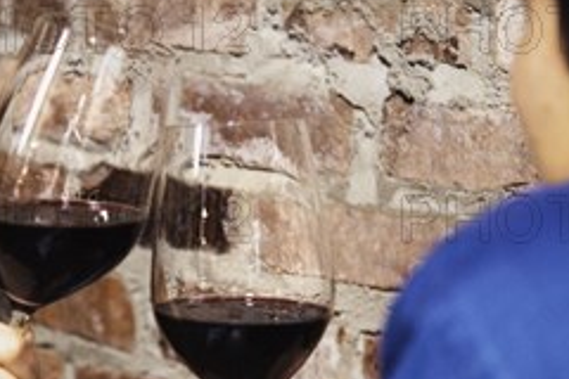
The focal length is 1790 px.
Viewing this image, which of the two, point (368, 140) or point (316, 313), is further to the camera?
point (368, 140)

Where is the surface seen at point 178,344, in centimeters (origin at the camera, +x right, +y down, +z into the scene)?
(-6, 9, 107)

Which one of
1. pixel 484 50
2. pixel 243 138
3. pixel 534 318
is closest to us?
pixel 534 318

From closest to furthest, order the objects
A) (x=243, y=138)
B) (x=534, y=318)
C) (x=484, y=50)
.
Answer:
(x=534, y=318) < (x=243, y=138) < (x=484, y=50)

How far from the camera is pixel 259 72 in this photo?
1.54 metres

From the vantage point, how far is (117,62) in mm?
1167

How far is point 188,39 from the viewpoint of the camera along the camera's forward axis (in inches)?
62.7

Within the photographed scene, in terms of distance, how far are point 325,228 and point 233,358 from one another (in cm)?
10

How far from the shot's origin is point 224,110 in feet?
5.16

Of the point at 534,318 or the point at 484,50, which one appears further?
the point at 484,50

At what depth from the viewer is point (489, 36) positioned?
139cm

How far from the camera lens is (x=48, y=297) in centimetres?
113

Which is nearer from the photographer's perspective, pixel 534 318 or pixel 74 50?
pixel 534 318

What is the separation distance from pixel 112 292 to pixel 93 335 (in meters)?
0.06

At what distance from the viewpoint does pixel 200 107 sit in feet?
5.24

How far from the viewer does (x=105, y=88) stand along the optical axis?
1146 millimetres

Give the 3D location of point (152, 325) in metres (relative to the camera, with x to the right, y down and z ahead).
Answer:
(-0.12, 0.13, 1.65)

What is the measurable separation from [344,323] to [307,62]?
0.22 metres

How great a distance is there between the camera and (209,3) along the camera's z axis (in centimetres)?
158

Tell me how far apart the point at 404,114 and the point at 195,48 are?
24 cm

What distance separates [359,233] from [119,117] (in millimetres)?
390

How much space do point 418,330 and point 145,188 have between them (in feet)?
1.73

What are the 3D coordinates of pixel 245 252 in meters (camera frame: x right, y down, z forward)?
(-0.02, 0.04, 1.07)
